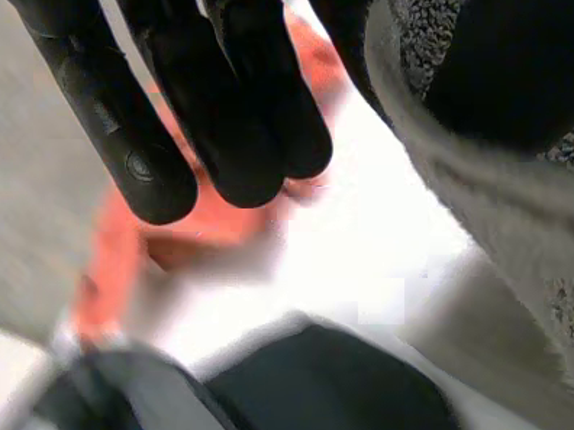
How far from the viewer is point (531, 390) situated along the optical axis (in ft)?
0.813

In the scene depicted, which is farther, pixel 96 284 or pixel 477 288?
pixel 96 284

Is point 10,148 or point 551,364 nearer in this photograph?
point 551,364

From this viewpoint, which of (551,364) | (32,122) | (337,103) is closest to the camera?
(551,364)

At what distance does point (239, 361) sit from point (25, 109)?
46.7 centimetres

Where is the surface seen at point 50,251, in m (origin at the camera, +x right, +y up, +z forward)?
(-0.289, -0.044, 0.707)

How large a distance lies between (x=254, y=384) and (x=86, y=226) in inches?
19.29

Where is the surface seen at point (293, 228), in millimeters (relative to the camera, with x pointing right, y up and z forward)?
(5, -10, 429)

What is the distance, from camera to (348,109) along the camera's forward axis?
1.494ft

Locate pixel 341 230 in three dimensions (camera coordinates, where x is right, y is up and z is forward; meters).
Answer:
(0.037, -0.011, 0.388)

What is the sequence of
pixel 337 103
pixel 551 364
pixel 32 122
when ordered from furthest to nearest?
pixel 32 122 → pixel 337 103 → pixel 551 364

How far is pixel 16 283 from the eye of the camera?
706mm

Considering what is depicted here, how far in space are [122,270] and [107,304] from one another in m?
0.035

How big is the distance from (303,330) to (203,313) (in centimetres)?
17.5

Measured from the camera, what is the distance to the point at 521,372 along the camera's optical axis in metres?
0.254

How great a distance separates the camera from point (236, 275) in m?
0.451

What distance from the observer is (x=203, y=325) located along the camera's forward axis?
1.485 feet

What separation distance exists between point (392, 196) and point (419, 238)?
1.74 inches

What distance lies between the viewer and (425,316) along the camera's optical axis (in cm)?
30.4

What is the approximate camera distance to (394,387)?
0.885 feet

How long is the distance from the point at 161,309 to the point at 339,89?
0.812 feet

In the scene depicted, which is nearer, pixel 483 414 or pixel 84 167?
pixel 483 414

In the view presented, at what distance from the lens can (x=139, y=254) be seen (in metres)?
0.454
